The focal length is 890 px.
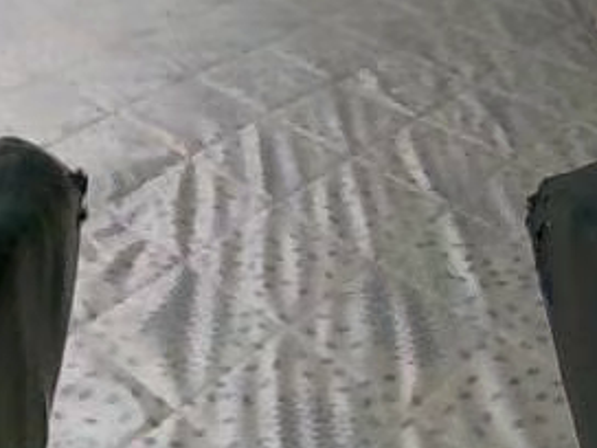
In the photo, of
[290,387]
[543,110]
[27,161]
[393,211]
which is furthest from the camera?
[543,110]

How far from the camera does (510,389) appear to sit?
1.945ft

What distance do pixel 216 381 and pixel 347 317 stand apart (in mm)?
106

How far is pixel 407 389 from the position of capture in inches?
23.09

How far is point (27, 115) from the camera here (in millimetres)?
798

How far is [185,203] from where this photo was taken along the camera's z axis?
716 millimetres

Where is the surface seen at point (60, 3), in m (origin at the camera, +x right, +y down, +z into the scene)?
(-0.263, -0.244, 0.968)

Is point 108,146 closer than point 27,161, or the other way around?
point 27,161

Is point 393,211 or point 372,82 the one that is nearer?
point 393,211

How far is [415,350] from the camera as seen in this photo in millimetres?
612

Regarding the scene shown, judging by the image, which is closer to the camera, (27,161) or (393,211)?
(27,161)

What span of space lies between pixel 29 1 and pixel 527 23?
0.552 meters

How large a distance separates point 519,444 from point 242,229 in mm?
255

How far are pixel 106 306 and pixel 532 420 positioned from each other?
28.7 cm

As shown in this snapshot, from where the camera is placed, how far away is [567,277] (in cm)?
10.0

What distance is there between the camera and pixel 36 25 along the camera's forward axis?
3.051 feet

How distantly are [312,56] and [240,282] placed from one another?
340 millimetres

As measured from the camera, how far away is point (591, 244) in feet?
0.300

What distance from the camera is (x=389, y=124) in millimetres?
821

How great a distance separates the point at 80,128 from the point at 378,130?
0.266m

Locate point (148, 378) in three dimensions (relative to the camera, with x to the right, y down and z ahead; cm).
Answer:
(-9.6, 9.8, 57.8)

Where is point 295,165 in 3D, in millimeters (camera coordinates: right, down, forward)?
(-3, -49, 764)

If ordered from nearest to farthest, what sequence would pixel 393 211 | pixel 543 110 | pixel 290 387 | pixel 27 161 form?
pixel 27 161 → pixel 290 387 → pixel 393 211 → pixel 543 110
